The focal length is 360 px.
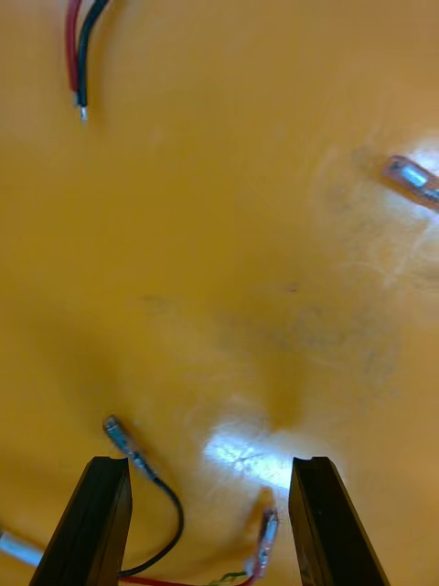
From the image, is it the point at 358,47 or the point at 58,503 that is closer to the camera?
the point at 358,47

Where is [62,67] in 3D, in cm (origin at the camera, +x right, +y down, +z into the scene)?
(-3.2, -4.9, 7.8)

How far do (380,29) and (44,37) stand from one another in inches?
2.84

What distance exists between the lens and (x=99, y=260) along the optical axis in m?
0.092

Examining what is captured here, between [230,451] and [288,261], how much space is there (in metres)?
0.064

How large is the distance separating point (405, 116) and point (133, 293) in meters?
0.079

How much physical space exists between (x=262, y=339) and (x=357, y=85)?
66 mm

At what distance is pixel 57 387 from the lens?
0.343 feet

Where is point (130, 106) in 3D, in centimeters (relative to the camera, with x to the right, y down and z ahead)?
(-1.8, -4.2, 8.1)

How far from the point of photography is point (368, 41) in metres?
0.078

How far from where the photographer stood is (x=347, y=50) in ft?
0.257

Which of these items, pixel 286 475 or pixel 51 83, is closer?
pixel 51 83

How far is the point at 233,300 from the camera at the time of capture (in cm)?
9.7

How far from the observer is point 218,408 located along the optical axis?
0.109 m

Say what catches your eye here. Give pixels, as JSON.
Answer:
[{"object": "red cable", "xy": [267, 536]}, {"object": "black cable", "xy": [165, 490]}]

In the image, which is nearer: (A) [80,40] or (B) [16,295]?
(A) [80,40]

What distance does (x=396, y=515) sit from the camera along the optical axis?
12.7cm

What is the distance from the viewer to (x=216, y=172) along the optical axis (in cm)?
8.6
